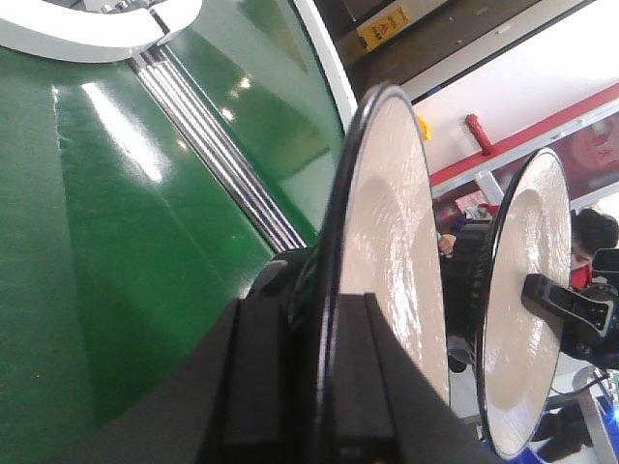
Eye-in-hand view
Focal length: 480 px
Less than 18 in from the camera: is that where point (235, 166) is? nope
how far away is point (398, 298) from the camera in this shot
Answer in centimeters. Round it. 22 cm
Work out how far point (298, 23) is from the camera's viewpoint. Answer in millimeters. 1098 mm
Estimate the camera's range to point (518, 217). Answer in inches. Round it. 15 in
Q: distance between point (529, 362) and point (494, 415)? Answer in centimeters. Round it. 7 cm
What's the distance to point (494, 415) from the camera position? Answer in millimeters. 315 mm
